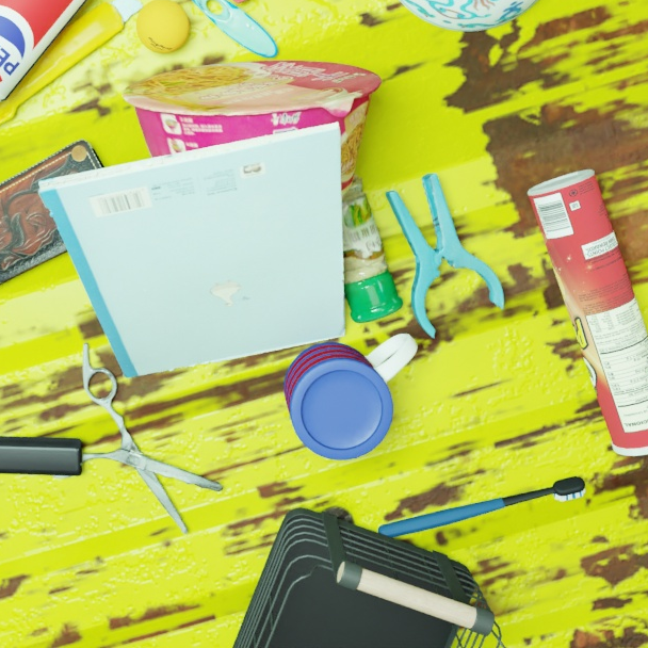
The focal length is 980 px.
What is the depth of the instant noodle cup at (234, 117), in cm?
68.8
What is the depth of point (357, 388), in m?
0.705
